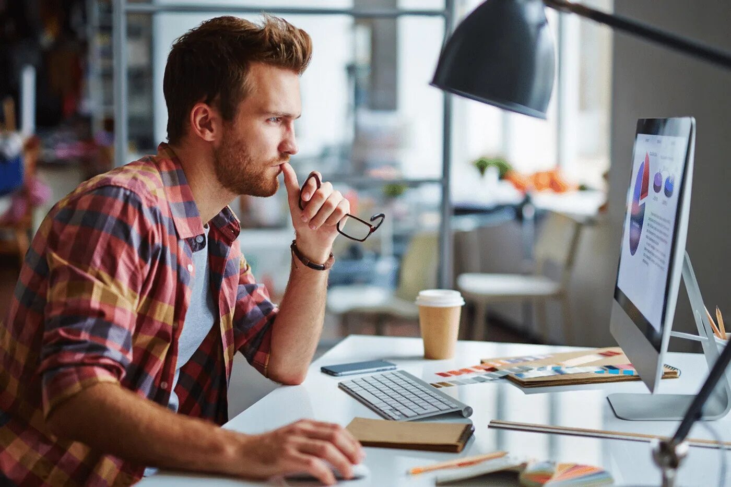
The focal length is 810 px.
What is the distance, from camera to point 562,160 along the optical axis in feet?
16.8

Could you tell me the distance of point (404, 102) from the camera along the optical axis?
3432mm

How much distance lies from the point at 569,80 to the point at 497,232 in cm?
107

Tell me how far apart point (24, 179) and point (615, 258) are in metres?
4.62

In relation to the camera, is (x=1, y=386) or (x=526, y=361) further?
(x=526, y=361)

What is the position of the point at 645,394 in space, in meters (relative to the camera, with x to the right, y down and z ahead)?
(0.47, 0.26, 1.37)

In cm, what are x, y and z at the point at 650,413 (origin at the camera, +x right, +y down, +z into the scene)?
(44, 26, 126)

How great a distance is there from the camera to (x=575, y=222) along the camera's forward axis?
13.1 feet

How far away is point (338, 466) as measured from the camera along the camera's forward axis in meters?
0.96

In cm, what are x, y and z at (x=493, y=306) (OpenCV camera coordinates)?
(85, 42, 540)

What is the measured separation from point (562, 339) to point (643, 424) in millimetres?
3273

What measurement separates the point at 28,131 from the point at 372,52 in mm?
6785

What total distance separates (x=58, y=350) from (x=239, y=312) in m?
0.58

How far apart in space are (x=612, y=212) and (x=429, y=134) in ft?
3.37

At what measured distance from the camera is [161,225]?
4.13ft

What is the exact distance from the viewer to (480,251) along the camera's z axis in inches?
221

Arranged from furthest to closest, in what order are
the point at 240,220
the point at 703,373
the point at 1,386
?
the point at 240,220
the point at 703,373
the point at 1,386

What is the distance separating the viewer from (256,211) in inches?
131

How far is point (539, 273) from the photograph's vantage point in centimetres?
451

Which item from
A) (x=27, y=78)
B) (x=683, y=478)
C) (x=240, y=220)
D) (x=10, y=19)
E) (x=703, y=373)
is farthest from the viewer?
(x=10, y=19)

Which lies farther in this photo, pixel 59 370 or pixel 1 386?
pixel 1 386

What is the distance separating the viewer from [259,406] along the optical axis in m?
1.31

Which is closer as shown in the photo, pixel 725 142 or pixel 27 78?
pixel 725 142
